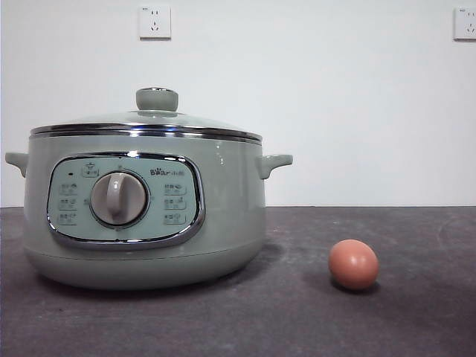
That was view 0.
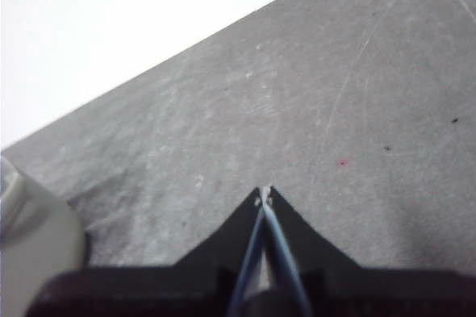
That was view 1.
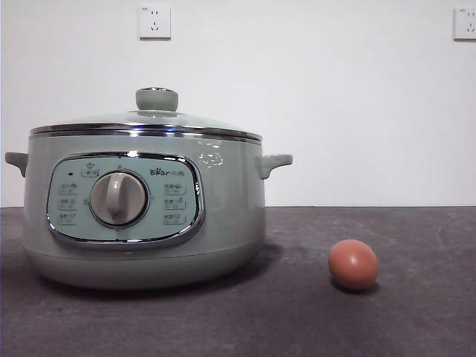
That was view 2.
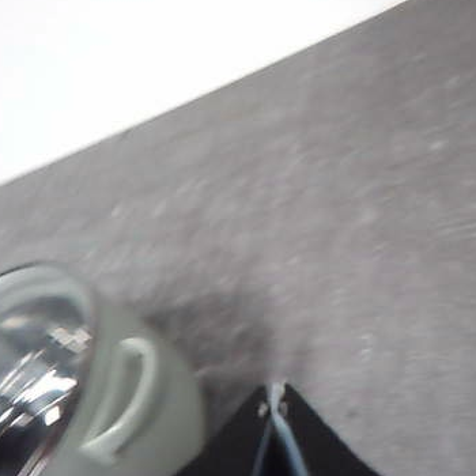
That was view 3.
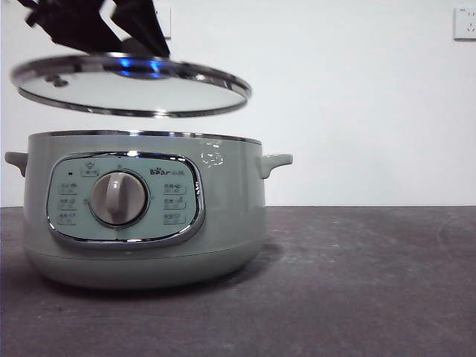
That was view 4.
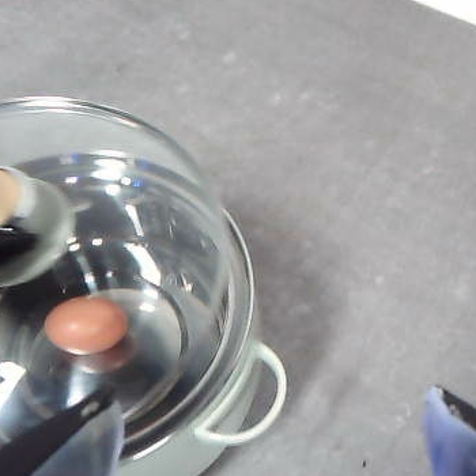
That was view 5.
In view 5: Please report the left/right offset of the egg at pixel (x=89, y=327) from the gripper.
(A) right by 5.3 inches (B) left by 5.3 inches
(B) left by 5.3 inches
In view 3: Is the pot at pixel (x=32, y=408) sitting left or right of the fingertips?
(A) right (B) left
(B) left
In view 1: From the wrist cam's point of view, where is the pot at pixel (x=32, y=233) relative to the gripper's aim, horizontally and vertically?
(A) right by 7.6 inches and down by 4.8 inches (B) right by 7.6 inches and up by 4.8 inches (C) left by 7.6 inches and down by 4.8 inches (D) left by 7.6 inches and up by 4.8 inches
(C) left by 7.6 inches and down by 4.8 inches
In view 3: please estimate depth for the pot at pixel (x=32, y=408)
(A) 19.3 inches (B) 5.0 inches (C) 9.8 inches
(A) 19.3 inches
